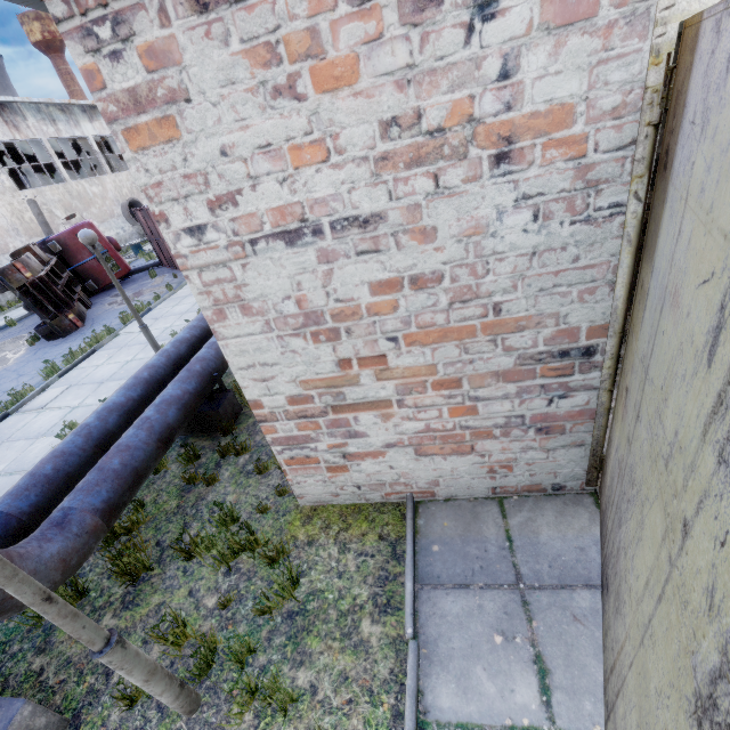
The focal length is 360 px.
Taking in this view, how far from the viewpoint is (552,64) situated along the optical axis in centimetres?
211

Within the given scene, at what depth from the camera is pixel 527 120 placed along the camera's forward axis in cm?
227

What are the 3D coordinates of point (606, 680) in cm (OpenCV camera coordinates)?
(172, 225, 260)

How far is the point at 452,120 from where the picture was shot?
2312 mm

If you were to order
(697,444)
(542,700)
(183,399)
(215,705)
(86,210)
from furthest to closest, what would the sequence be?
(86,210) → (183,399) → (215,705) → (542,700) → (697,444)

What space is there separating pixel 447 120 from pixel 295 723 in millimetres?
4672

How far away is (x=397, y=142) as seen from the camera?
2408mm

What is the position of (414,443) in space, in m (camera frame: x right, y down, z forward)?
(0.53, 0.84, 3.94)

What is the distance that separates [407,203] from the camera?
103 inches

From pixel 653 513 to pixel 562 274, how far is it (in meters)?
1.74

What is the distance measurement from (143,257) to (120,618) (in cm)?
2441

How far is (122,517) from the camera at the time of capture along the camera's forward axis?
17.5 ft

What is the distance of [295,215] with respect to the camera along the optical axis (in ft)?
8.98

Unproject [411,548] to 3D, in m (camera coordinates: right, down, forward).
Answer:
(0.49, 1.93, 3.85)

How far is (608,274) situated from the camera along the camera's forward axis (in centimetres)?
274

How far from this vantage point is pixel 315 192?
2.63m

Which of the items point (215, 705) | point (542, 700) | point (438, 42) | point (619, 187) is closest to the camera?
point (438, 42)

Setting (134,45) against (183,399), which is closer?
(134,45)

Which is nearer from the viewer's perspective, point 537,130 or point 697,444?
point 697,444

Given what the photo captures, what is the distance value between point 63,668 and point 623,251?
6.44m

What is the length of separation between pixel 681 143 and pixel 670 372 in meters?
1.14

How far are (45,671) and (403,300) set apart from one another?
524 centimetres

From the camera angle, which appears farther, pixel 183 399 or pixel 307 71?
pixel 183 399
